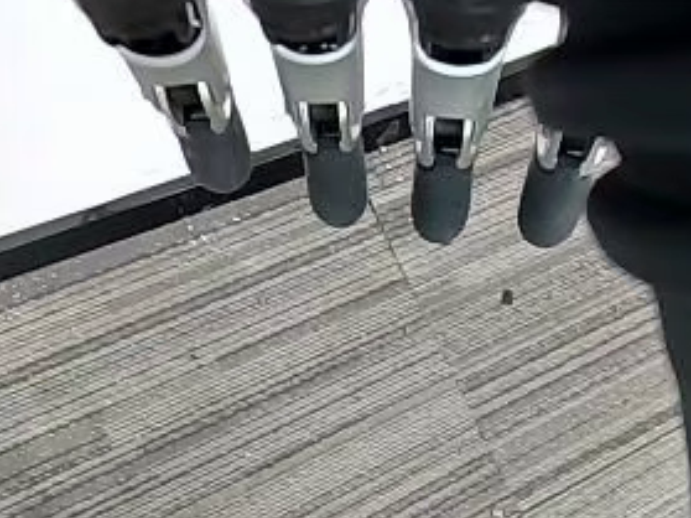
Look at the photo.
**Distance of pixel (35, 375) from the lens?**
Roughly 588 millimetres.

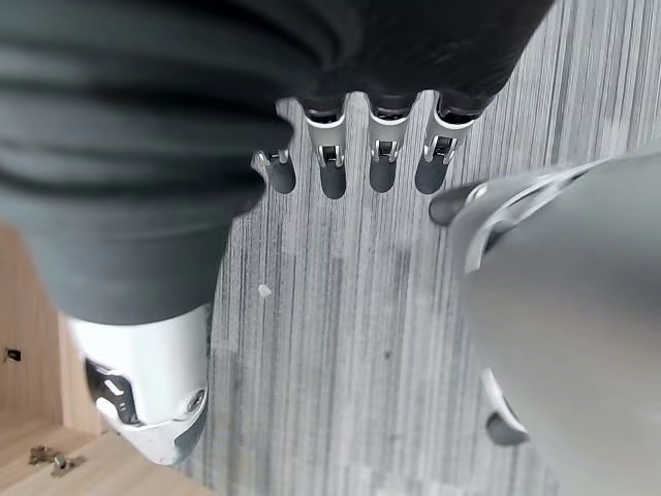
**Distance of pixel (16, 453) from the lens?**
Roughly 615 millimetres.

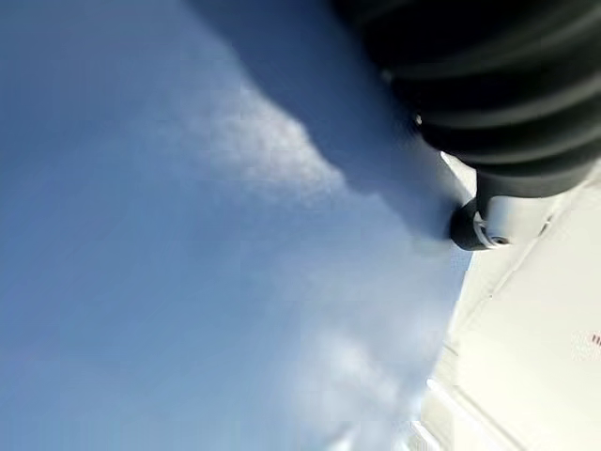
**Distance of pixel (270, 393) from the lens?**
Roughly 71 millimetres.

